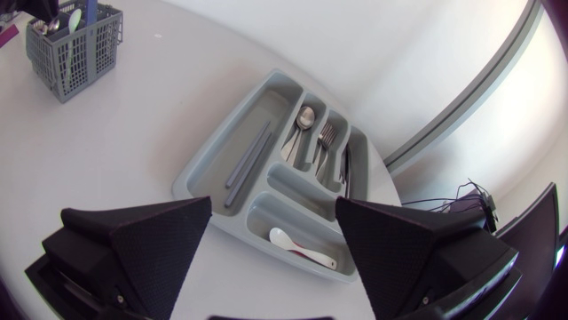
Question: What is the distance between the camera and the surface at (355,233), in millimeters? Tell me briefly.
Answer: The camera is separated from the surface at (355,233) by 79 mm.

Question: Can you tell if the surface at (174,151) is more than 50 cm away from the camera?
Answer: no

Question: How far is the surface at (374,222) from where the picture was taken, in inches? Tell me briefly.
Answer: From the viewpoint of this photo, the surface at (374,222) is 2.6 in away.

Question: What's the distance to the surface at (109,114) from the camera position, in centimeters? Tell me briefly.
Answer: Relative to the camera, the surface at (109,114) sits at a depth of 23.0 cm.

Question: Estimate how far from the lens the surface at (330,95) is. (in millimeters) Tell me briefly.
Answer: Measured from the camera, the surface at (330,95) is 665 mm away.

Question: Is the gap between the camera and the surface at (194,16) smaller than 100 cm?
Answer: yes

